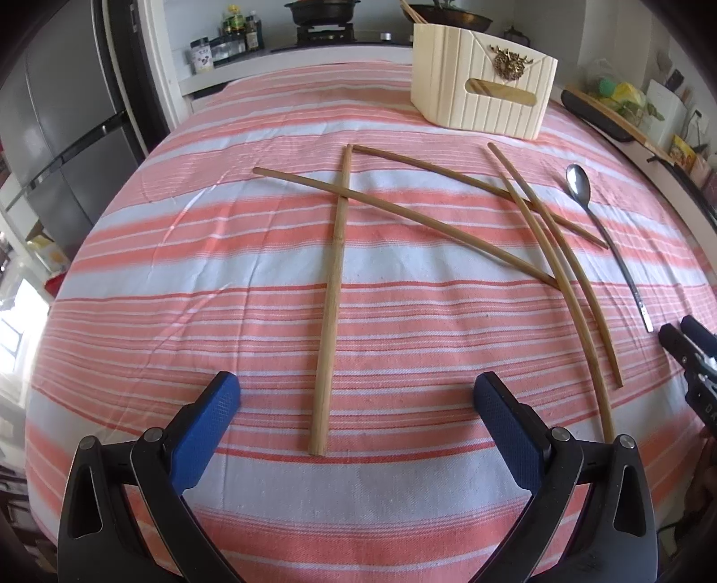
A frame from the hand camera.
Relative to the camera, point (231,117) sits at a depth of 30.1 cm.
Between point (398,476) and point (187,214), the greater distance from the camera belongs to point (187,214).
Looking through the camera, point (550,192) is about 19.4 cm away.
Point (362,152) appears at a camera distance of 21.8 cm.
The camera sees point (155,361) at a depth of 11.4 cm.
